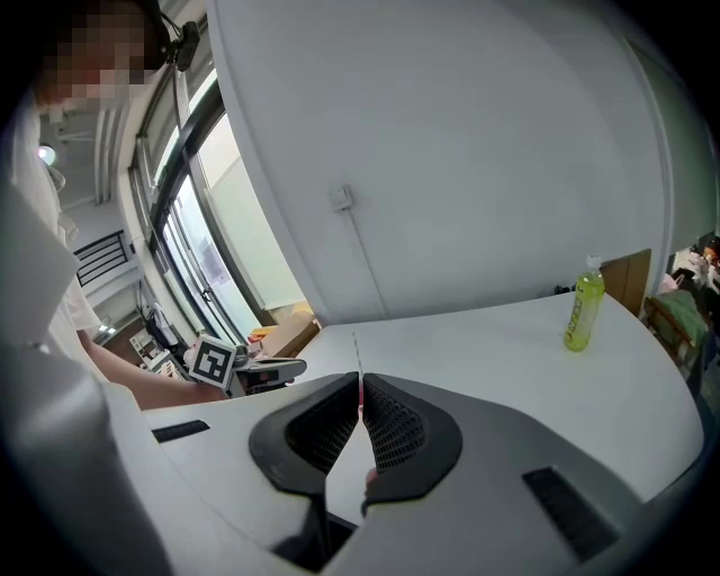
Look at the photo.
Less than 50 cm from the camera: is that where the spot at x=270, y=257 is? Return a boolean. false
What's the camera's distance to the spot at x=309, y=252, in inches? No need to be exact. 29 in
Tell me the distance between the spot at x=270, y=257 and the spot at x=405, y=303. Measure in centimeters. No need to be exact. 102 cm
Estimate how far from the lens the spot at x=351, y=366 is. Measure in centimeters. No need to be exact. 51 cm
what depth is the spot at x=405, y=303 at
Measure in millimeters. 716 mm
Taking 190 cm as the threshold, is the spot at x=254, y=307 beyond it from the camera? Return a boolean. false
